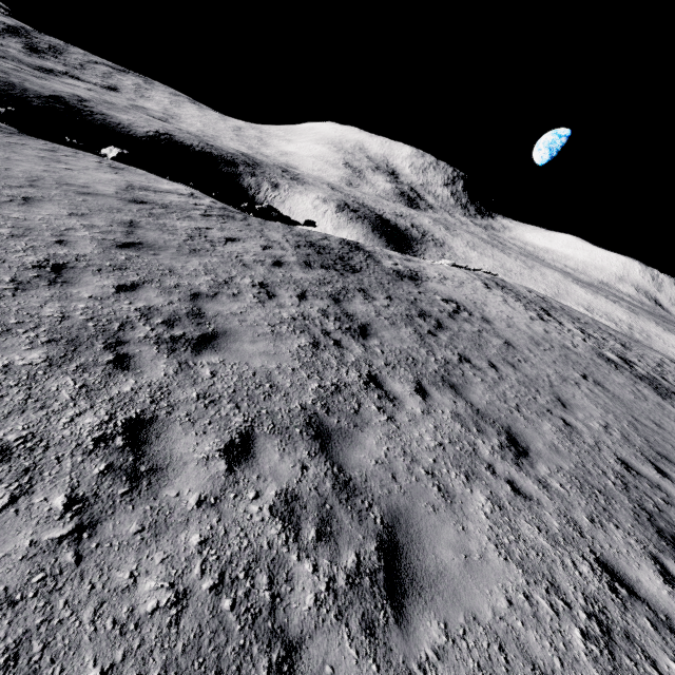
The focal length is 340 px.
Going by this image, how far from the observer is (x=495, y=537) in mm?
4043

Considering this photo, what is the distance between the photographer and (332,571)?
2.93 m

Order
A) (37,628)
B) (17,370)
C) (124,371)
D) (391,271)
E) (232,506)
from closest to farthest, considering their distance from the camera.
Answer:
(37,628)
(232,506)
(17,370)
(124,371)
(391,271)

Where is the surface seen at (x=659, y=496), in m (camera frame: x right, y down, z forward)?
(6.19, 3.05, 6.48)

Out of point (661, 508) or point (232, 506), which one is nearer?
point (232, 506)

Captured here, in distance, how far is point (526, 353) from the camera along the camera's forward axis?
12234 mm

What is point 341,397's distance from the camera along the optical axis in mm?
5582

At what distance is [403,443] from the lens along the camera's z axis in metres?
5.09

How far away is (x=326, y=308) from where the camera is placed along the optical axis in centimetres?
898

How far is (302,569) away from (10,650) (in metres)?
1.81

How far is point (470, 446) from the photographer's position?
5.68m

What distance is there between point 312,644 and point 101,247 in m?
7.85

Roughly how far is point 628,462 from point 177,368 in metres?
9.18

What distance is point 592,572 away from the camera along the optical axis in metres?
4.06

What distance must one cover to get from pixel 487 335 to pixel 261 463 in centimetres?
1094

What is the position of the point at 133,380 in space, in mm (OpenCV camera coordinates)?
(-2468, 517, 4082)

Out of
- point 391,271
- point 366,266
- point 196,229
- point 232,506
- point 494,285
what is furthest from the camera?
point 494,285

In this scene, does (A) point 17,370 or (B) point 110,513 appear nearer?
(B) point 110,513

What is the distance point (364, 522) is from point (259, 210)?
70.2 feet

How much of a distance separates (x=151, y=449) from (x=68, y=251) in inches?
206

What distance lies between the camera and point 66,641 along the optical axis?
6.40 ft

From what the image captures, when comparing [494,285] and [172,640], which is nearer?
[172,640]

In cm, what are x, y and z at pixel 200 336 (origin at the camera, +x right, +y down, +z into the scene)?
(-226, -1, 558)
